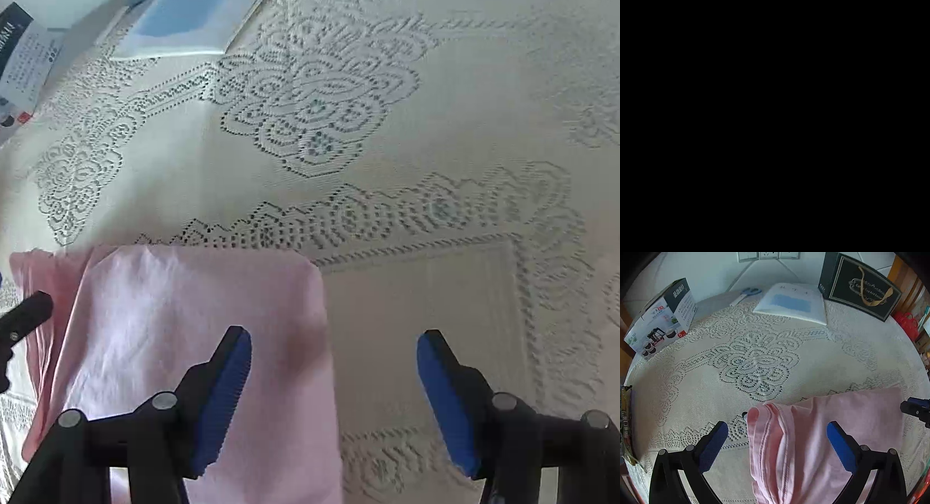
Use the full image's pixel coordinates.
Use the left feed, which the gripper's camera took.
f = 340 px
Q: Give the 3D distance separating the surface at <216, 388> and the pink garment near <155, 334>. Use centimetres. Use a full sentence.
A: The distance separating the surface at <216, 388> and the pink garment near <155, 334> is roughly 8.2 centimetres.
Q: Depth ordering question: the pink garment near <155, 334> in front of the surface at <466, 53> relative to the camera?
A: yes
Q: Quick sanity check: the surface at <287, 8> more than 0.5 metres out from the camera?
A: no
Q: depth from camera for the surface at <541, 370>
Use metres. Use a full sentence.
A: Relative to the camera, the surface at <541, 370> sits at a depth of 0.130 metres.
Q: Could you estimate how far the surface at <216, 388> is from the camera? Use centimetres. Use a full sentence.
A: The surface at <216, 388> sits 8.7 centimetres from the camera.
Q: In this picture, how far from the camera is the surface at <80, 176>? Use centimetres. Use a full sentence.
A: The distance from the camera to the surface at <80, 176> is 24.6 centimetres.
